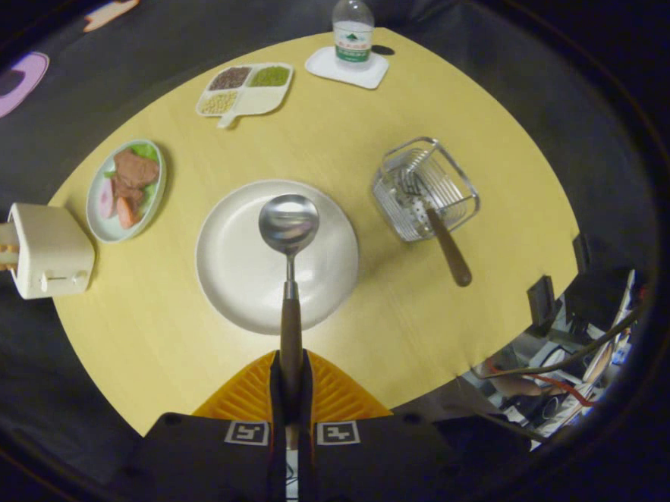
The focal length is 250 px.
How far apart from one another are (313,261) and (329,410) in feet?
0.746

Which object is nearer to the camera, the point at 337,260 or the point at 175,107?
the point at 337,260

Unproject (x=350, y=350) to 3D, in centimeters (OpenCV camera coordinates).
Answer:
(2.3, 14.5, 29.4)

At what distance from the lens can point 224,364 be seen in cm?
29.3

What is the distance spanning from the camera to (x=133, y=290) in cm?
30.1

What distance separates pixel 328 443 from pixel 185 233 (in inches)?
13.60

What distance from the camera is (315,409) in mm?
79

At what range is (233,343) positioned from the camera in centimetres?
29.6

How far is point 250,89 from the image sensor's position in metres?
0.316

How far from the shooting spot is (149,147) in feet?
0.956

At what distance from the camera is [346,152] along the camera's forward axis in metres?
0.320

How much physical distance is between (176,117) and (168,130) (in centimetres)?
3.3

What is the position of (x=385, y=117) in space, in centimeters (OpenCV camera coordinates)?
(8.5, -23.3, 32.7)

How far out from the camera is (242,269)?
0.972ft

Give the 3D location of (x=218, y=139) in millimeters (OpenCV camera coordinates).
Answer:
(-172, -203, 321)

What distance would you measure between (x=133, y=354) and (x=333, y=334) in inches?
14.08

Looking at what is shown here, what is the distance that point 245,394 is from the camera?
84 millimetres

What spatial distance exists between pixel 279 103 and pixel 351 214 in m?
0.233

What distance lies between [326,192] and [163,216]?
0.248 metres

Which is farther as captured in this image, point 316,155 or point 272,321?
point 316,155

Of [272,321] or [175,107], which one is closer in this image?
[272,321]
